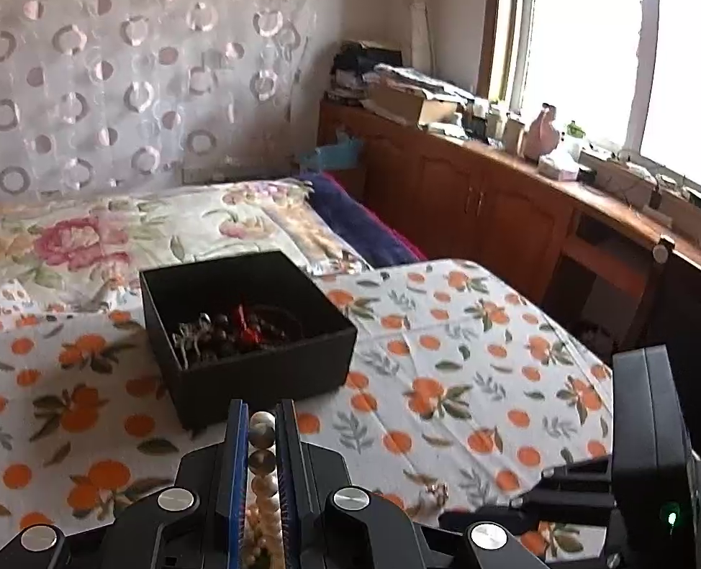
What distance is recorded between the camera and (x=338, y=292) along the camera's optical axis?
456mm

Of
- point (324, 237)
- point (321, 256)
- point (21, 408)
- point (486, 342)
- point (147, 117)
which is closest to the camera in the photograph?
point (21, 408)

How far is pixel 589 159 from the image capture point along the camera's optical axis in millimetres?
1525

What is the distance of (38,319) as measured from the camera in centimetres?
64.5

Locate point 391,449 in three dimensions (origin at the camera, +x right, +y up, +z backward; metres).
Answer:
(0.032, -0.113, -0.290)

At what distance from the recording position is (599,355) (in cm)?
145.0

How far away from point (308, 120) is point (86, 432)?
224.5 cm

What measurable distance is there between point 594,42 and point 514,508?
1.985 metres

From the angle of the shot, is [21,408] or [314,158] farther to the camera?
[314,158]

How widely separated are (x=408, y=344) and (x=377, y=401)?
3.34 inches

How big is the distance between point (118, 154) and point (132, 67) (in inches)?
16.67

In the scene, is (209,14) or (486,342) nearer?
(486,342)

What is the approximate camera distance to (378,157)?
1996mm

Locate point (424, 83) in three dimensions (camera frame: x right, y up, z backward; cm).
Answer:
(34.3, 84.8, -173.7)

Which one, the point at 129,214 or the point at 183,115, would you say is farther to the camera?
the point at 183,115

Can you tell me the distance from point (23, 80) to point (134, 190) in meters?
0.786

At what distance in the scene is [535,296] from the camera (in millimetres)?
1445

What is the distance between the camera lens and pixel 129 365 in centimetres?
30.7

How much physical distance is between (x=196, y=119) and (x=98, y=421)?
1.991m

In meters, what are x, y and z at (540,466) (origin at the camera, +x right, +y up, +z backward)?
(0.150, -0.132, -0.295)

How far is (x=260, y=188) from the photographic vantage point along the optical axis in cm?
146.4

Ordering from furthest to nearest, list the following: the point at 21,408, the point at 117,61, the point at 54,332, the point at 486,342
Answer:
the point at 117,61
the point at 486,342
the point at 54,332
the point at 21,408

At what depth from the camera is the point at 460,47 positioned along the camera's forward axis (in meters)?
1.941
